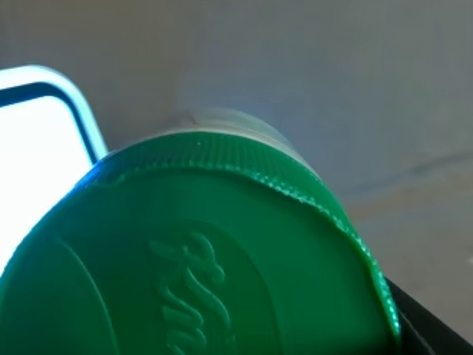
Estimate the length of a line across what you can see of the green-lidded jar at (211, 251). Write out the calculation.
Physical size ~ 5.2 cm
Endpoints: (16, 251), (367, 251)
Size in pixels = 367 - 16 = 351 px
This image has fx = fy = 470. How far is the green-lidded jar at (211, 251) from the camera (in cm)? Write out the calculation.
Depth = focal length * physical size / size in pixels = 470 * 5.2 / 351 = 7.0 cm
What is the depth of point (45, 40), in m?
0.258
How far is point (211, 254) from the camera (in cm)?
6.6
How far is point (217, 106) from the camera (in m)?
0.227
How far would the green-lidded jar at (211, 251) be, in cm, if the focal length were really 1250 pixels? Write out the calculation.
Depth = focal length * physical size / size in pixels = 1250 * 5.2 / 351 = 18.5 cm
